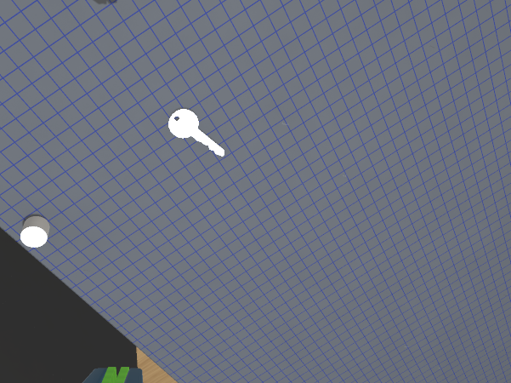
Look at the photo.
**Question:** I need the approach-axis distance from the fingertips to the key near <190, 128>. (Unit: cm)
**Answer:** 27.6 cm.

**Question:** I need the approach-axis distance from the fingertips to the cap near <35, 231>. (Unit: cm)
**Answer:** 24.8 cm.

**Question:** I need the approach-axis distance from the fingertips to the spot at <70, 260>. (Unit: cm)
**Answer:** 27.8 cm.

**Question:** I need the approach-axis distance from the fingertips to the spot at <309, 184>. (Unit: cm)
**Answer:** 31.8 cm.

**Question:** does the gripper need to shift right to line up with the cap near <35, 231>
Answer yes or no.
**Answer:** No.

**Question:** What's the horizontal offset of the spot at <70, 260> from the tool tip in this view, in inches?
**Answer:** Left: 4.6 in.

